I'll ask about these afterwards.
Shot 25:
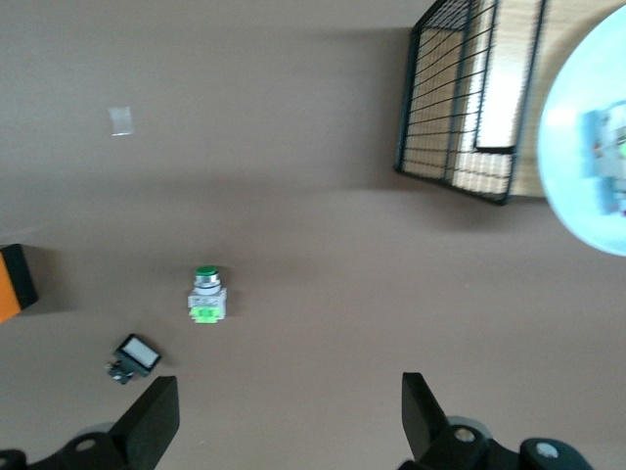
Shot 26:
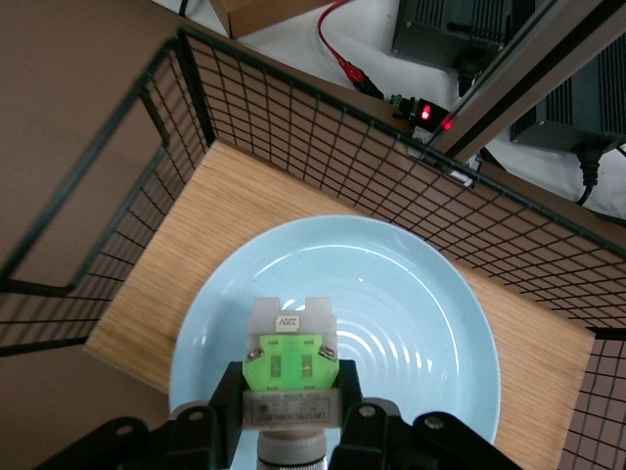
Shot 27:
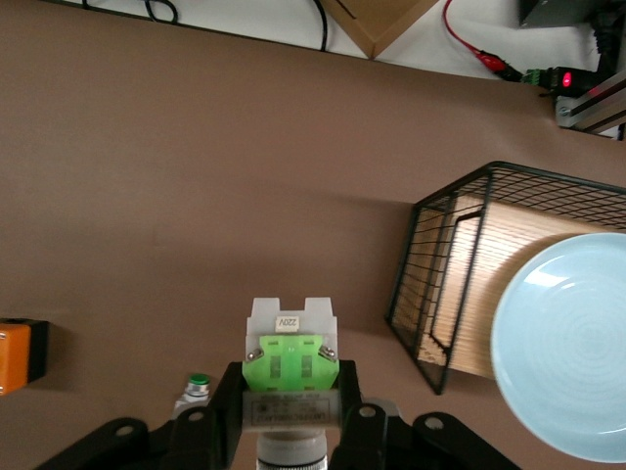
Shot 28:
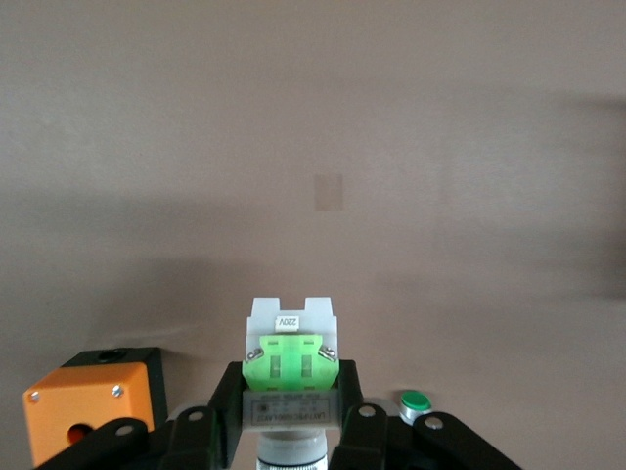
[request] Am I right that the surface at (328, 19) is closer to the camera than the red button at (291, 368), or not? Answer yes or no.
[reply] no
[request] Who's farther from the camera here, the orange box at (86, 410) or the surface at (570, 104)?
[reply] the surface at (570, 104)
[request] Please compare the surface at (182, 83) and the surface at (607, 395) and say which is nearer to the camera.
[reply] the surface at (182, 83)
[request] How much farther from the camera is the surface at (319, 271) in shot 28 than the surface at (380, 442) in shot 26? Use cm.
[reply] 22.0 cm
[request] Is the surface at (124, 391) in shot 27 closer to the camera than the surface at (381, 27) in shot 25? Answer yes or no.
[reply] no
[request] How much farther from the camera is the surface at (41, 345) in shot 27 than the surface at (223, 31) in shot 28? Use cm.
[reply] 21.1 cm
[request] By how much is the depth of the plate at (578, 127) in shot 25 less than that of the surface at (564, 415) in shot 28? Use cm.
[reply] 6.9 cm
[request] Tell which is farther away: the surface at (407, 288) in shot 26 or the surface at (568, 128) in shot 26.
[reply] the surface at (568, 128) in shot 26
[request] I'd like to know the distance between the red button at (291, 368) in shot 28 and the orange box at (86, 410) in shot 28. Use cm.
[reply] roughly 20.3 cm
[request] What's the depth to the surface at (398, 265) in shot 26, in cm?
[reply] roughly 24.1 cm
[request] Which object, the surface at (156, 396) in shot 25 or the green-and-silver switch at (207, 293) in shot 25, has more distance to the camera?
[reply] the green-and-silver switch at (207, 293) in shot 25
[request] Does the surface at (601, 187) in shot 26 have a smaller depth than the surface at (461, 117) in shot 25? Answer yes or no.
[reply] no
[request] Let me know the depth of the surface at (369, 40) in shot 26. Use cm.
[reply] roughly 47.5 cm
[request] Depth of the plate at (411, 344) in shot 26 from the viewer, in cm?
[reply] roughly 23.8 cm
